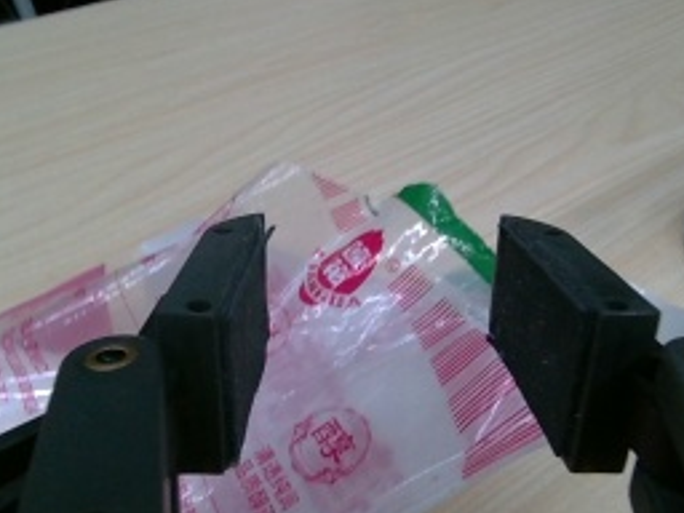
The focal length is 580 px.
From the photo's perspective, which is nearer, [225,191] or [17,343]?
[17,343]

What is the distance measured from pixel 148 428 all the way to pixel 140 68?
1.204ft

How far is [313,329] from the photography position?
0.163 m

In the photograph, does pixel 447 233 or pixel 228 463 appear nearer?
pixel 228 463

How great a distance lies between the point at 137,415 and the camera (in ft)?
0.206

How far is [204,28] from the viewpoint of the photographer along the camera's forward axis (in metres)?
0.424

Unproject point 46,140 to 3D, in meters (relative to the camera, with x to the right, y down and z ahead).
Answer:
(-0.164, -0.065, 0.322)

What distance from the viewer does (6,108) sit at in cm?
34.7

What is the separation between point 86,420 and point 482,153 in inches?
11.01

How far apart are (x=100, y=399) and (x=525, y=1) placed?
48.1 cm

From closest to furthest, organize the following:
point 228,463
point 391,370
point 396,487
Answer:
point 228,463 → point 396,487 → point 391,370

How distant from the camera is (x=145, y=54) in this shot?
395 mm

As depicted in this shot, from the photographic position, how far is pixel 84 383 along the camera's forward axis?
0.223 feet

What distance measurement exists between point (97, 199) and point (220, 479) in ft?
0.629

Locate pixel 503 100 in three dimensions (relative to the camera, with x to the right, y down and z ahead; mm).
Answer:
(98, -94, 351)

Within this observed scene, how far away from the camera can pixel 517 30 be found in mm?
421

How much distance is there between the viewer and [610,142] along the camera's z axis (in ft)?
1.044

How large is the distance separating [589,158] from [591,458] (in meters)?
0.258

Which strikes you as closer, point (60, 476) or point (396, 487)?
point (60, 476)

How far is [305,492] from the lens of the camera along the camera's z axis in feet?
0.433

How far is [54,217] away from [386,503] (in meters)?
0.222

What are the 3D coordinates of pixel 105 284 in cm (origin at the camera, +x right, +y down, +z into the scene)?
(-6.5, 0.8, 15.9)

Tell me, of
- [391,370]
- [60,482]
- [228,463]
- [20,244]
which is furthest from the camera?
[20,244]
